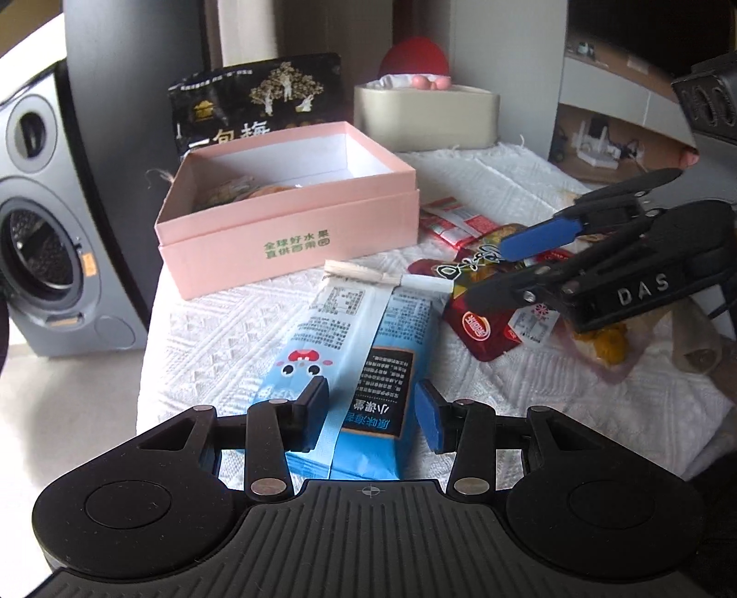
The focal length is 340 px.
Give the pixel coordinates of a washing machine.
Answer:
(46,239)

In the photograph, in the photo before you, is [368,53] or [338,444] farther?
[368,53]

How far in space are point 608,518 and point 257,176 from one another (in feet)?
1.422

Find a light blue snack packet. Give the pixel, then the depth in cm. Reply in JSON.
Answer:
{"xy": [359, 350], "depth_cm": 18.6}

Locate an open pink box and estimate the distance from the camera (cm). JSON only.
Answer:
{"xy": [286, 216], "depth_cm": 23.1}

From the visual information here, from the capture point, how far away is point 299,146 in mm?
380

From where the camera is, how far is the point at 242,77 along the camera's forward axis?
355mm

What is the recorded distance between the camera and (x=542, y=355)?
7.83 inches

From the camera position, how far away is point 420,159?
45.9cm

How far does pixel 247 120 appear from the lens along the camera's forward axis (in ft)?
1.290

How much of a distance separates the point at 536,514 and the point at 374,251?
24.5 cm

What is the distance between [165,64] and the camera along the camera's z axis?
429mm

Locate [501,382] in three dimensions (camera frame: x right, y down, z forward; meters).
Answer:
(0.076, 0.045, 0.185)

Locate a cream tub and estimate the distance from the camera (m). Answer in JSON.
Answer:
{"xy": [424, 115], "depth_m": 0.451}

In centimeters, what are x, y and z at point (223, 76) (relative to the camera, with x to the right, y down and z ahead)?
(-18.8, -29.3, 34.5)

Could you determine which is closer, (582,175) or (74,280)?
(74,280)

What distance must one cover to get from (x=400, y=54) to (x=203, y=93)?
0.566m

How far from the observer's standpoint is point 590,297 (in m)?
0.100

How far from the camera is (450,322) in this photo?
21.7 centimetres

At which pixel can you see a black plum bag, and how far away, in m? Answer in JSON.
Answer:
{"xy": [258, 101], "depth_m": 0.386}

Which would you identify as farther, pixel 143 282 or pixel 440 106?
pixel 143 282

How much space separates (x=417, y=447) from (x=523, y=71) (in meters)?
1.244
